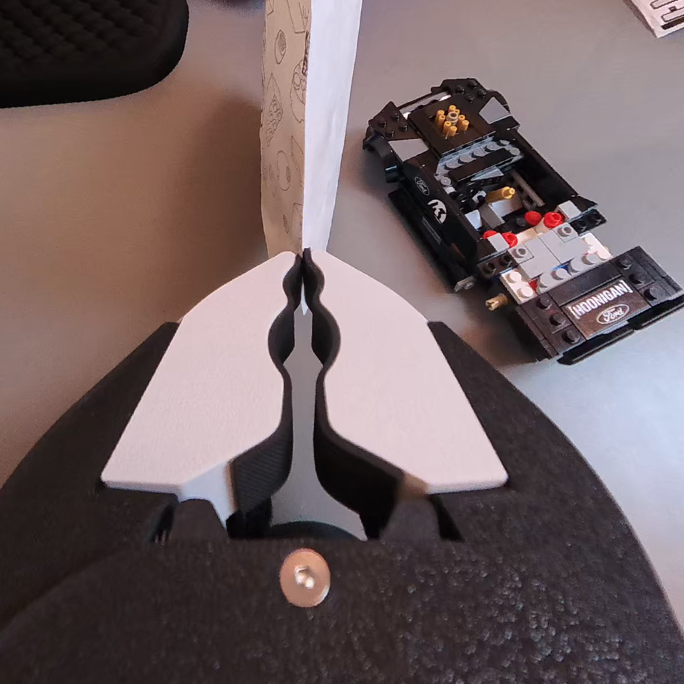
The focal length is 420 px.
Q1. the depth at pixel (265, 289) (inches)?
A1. 4.1 inches

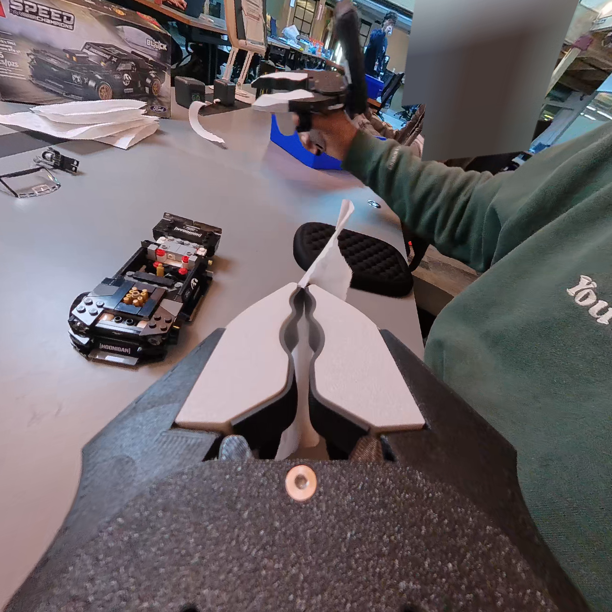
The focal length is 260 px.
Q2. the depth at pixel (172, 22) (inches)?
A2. 95.6 inches

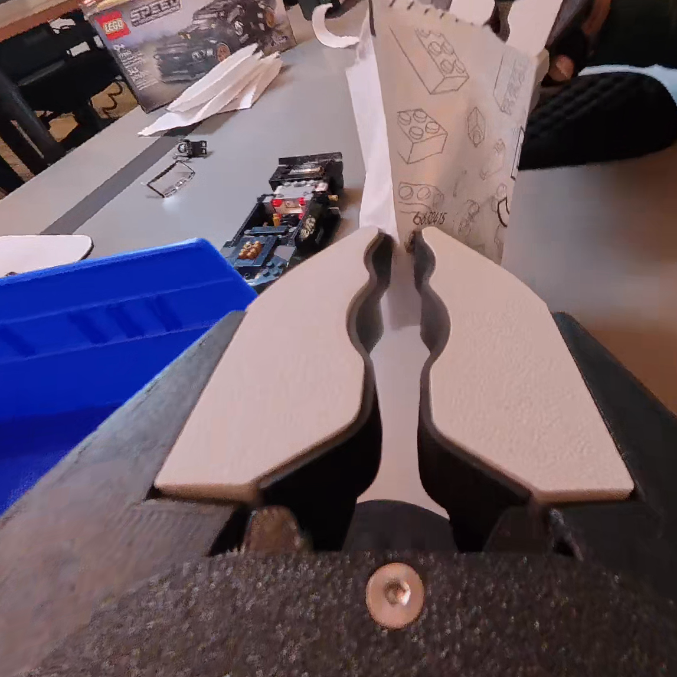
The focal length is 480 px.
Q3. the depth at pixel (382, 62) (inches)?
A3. 4.9 inches

